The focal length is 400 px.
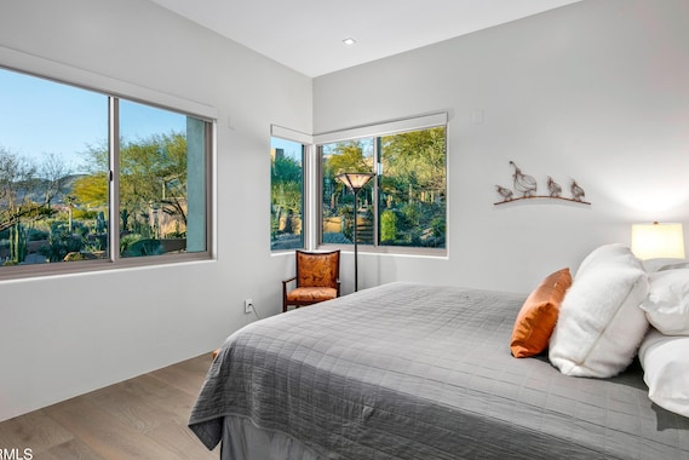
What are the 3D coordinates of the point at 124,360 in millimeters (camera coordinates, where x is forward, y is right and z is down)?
(2940, -1646, 969)

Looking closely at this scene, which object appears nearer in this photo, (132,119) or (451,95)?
(132,119)

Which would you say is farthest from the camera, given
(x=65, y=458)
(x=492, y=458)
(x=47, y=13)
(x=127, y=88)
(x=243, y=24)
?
(x=243, y=24)

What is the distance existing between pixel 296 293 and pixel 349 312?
1.97 meters

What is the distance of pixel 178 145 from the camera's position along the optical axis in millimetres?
3455

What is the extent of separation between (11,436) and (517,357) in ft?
8.73

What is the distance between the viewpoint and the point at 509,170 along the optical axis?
3.56 metres

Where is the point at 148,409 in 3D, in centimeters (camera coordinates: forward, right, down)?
(249, -123, 113)

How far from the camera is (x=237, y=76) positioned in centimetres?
383

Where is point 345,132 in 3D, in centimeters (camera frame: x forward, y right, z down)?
(451, 1, -112)

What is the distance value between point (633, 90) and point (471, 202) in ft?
4.80

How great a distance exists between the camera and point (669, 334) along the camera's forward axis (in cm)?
116

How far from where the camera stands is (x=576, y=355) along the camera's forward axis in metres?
1.26

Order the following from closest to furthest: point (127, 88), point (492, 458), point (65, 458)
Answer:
point (492, 458), point (65, 458), point (127, 88)

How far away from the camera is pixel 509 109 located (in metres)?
3.53

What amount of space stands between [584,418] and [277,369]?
1011 mm

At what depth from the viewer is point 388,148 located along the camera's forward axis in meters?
4.37

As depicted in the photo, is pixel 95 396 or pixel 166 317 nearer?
pixel 95 396

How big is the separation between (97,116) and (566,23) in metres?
3.76

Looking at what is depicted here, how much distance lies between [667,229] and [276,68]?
3724 mm

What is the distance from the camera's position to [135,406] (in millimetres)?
2537

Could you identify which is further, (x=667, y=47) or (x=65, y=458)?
(x=667, y=47)

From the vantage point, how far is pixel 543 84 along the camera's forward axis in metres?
3.37
